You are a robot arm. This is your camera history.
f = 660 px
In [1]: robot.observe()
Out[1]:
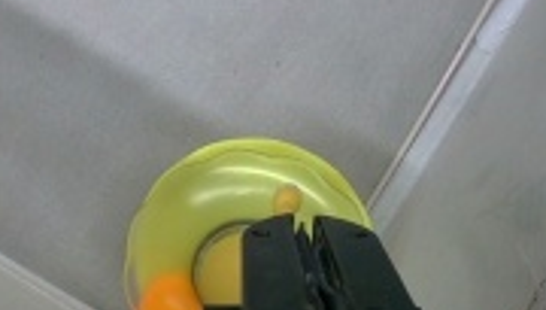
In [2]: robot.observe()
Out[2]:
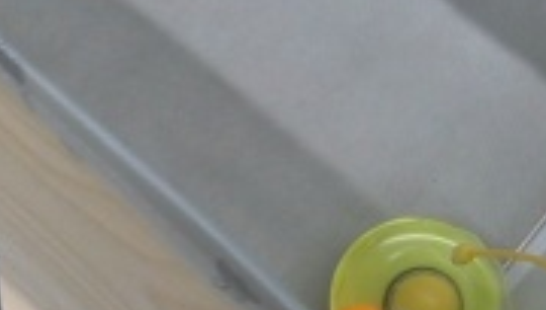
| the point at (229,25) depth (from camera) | 40 cm. |
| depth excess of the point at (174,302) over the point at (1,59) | 17 cm. |
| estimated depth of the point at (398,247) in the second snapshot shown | 34 cm. |
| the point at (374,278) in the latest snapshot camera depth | 33 cm. |
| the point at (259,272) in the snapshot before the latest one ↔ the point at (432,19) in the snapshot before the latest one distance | 20 cm. |
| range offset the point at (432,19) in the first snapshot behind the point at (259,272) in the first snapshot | 18 cm. |
